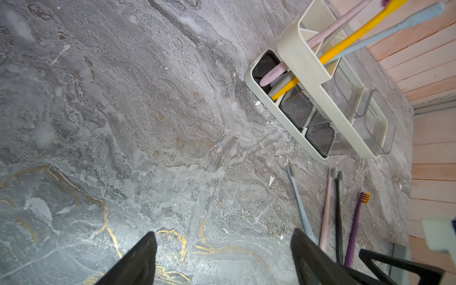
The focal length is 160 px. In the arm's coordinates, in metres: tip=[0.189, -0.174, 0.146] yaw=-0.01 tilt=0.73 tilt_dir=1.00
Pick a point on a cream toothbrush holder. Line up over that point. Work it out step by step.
Cream toothbrush holder: pixel (296, 57)
Where the gripper would land: (181, 198)
Offset right in the image ≈ 0.109 m
Offset up in the image ≈ 0.160 m
Image right, in the arm's axes = (cos(yaw), sin(yaw)) = (cos(-0.01), sin(-0.01)) = (1.000, -0.010)
Image up, in the arm's axes = (-sin(yaw), cos(yaw)) = (0.010, 1.000)
Move = offset right * image right + offset up * image up = 0.109 * (1.000, -0.010) + 0.160 * (0.010, 1.000) = (0.111, 0.159) m
Goal = tip + move = (0.189, -0.174) + (0.111, 0.159) = (0.300, -0.015) m
Distance to move = sqrt(0.111^2 + 0.159^2) = 0.194 m
Lined up before the move (within 0.02 m)? 0.194 >= 0.02, so no
